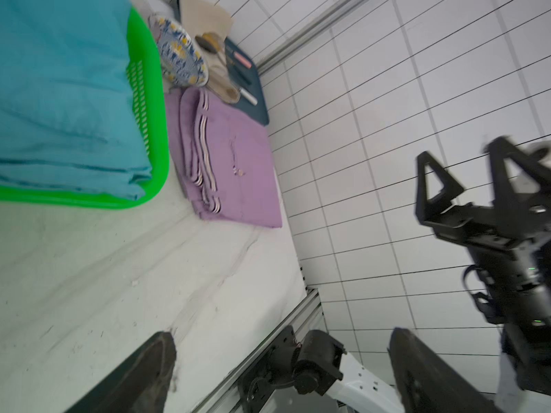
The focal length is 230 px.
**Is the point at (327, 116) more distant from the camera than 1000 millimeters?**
No

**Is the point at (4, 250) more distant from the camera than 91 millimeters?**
Yes

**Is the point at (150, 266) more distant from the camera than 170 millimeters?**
Yes

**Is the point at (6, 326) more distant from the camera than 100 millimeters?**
Yes

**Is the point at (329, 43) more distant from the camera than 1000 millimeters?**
No

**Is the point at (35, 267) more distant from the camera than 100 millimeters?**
Yes

